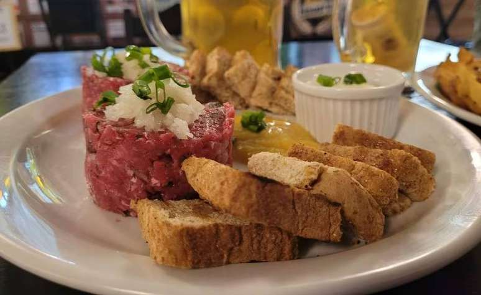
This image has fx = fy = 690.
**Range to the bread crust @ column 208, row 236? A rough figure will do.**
31 centimeters

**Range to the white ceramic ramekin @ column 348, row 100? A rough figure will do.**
44 centimeters

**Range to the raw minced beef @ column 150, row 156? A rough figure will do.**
36 centimeters

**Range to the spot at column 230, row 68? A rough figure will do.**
53 centimeters

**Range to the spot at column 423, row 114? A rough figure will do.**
45 centimeters

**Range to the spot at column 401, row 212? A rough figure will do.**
35 centimeters

